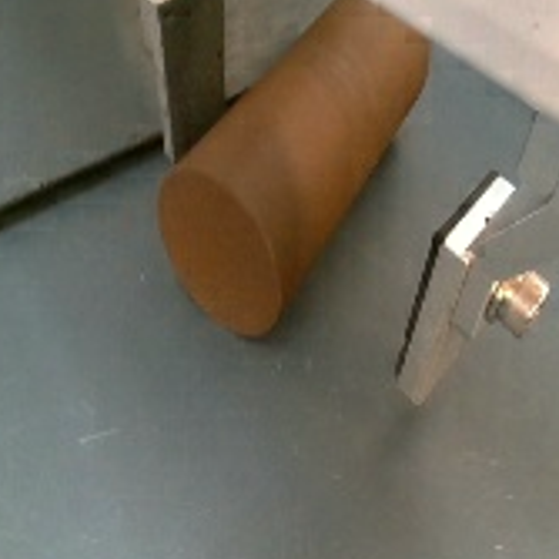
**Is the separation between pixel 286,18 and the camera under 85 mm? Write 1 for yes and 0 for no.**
0

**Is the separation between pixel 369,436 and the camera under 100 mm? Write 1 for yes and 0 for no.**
0

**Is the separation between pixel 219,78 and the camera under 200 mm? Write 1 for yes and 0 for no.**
1

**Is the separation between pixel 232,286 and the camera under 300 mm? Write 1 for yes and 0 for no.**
1

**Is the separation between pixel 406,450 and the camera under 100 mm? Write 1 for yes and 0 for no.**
0

